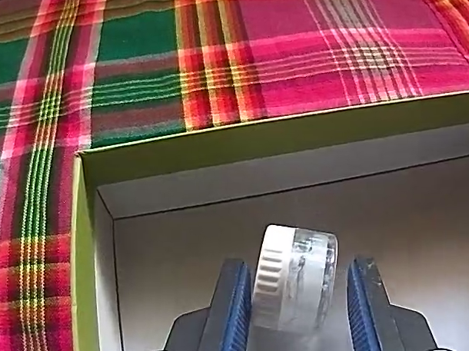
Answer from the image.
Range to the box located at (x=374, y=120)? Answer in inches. Roughly 5.4 inches from the viewpoint.
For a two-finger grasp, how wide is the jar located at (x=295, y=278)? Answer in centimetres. I'd estimate 1.9 centimetres.
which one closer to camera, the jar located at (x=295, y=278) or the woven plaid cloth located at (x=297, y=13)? That would be the jar.
